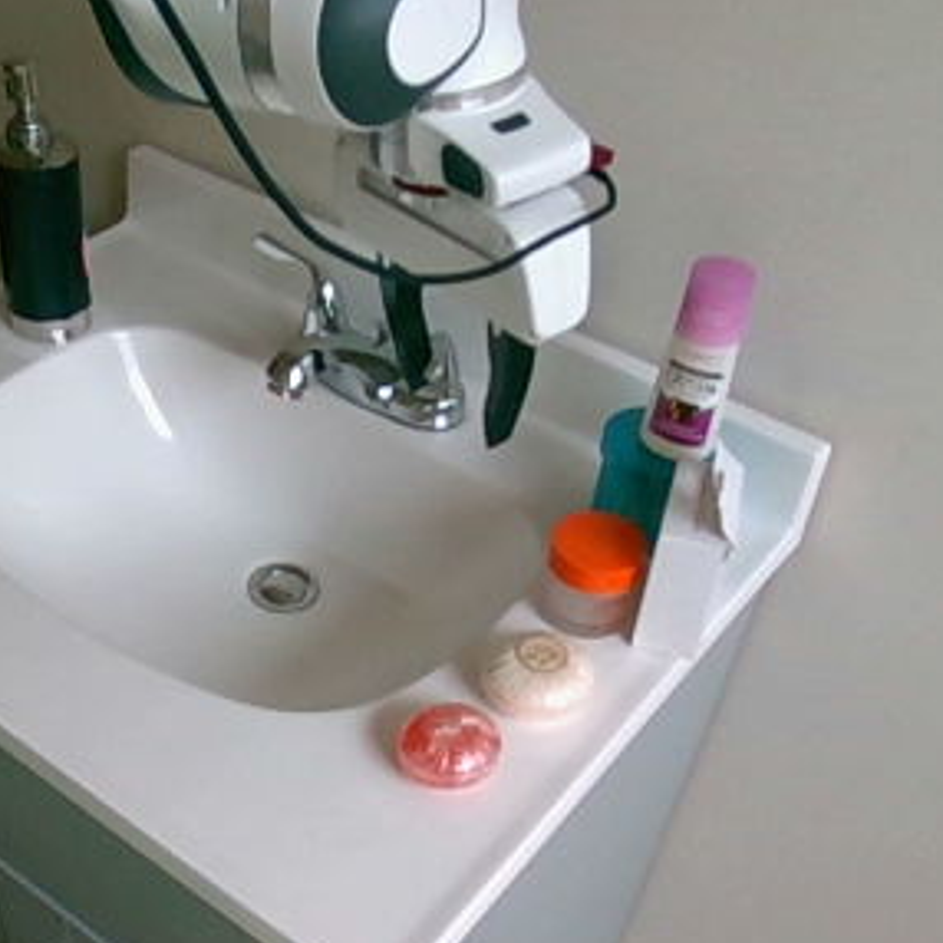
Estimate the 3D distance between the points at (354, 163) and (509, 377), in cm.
15.8
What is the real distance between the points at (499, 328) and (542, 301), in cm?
5.7
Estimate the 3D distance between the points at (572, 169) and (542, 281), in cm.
5.5
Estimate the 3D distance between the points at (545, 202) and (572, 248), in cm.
2.8
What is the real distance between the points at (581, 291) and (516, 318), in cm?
3.7
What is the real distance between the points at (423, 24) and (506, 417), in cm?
26.1
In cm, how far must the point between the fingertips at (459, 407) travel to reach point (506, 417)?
5.4
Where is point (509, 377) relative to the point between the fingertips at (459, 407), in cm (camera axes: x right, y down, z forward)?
2.0, -0.4, -7.2
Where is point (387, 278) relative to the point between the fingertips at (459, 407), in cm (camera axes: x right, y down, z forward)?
-4.7, -7.6, -1.9
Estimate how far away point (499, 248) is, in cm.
68.5
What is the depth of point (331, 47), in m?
0.551
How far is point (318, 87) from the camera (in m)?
0.569
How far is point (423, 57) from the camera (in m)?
0.570
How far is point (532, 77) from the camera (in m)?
0.671
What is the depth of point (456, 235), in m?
0.708
